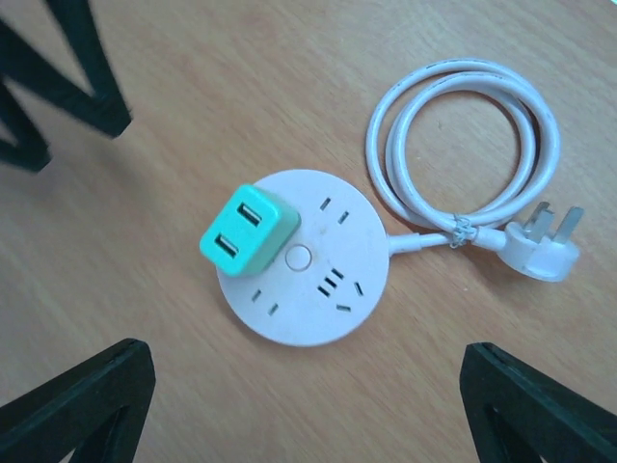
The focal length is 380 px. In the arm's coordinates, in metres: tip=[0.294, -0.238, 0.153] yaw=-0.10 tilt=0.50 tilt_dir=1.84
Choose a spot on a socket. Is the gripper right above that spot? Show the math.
Socket: at (318, 289)
Going straight down, the gripper lands at: (349, 292)
Error right in the picture ≈ -0.017 m
Error up in the picture ≈ 0.001 m
Picture right, in the arm's axes = (cos(yaw), sin(yaw)) = (cos(-0.10), sin(-0.10)) = (0.995, -0.100)
Picture up, in the arm's axes = (-sin(yaw), cos(yaw)) = (0.100, 0.995)
Move = error right × picture right + error up × picture up = -0.017 × (0.995, -0.100) + 0.001 × (0.100, 0.995) = (-0.017, 0.003) m
Target = tip + move = (0.294, -0.238) + (-0.017, 0.003) = (0.277, -0.235) m
Distance to move = √((-0.017)² + 0.003²) = 0.017 m
Lined up (within 0.02 m)? 0.017 < 0.02, so yes
